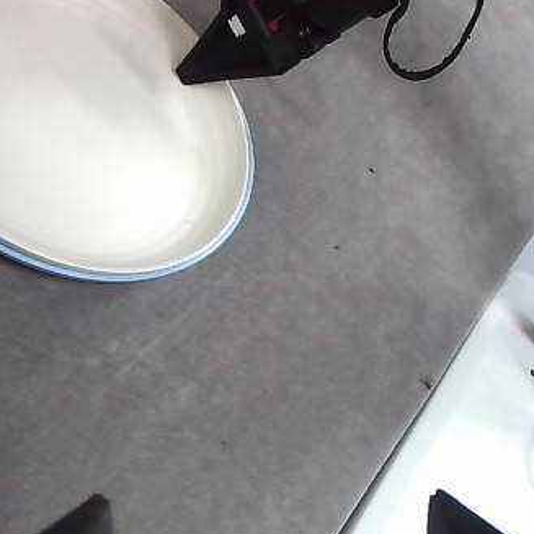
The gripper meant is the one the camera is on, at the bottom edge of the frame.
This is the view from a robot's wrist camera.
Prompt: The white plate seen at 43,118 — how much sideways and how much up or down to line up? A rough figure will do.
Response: left: 129 millimeters, then up: 39 millimeters

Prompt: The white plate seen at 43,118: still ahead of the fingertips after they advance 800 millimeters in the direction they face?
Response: no

